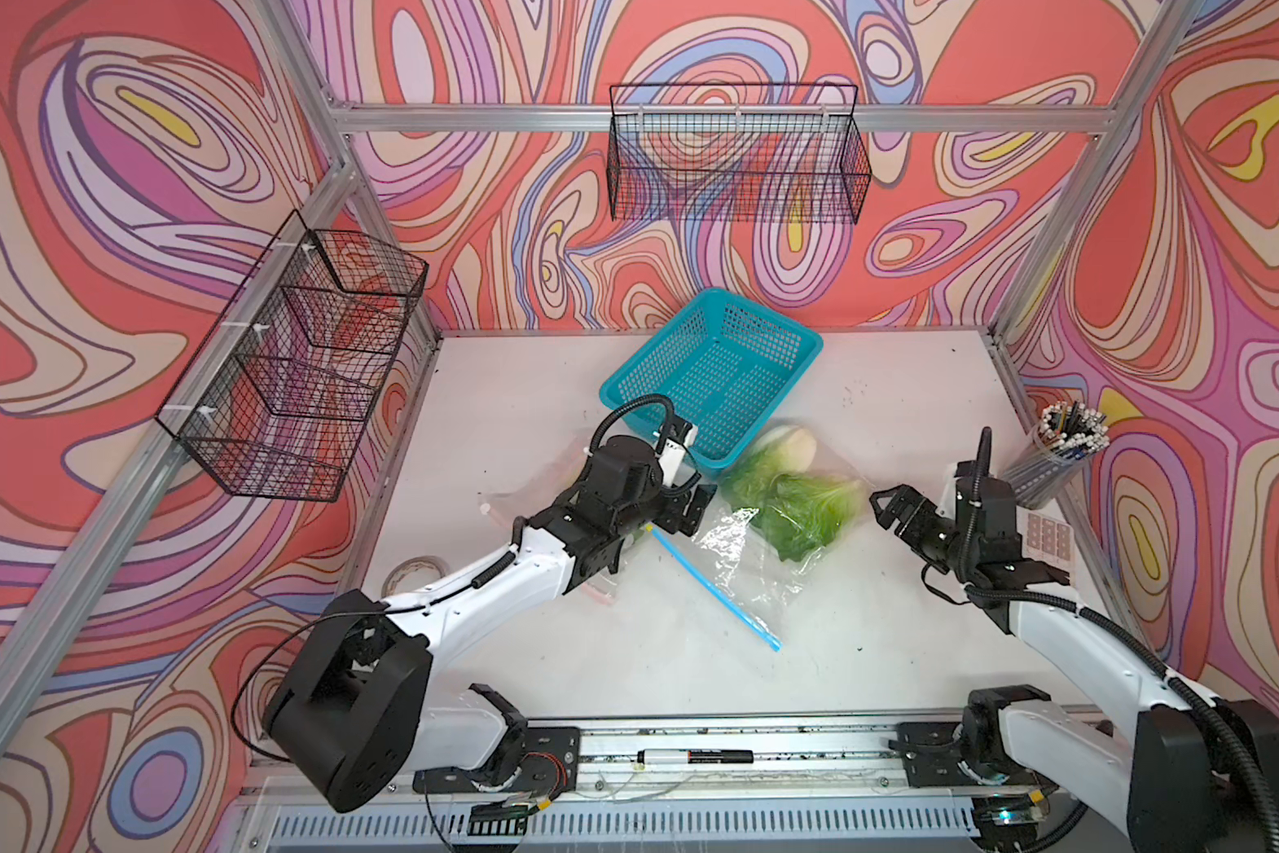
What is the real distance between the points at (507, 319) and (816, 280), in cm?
63.6
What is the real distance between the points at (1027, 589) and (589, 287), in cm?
89.0
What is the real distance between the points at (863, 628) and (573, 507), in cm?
47.0
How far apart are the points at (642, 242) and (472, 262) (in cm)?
32.5
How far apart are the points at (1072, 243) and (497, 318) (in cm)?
109.1
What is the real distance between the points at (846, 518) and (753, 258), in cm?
52.0
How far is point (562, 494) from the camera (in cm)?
66.8
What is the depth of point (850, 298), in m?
1.22
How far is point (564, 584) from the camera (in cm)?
59.1
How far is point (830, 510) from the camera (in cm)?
86.7
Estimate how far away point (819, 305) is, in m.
1.22
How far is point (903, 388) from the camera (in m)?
1.13
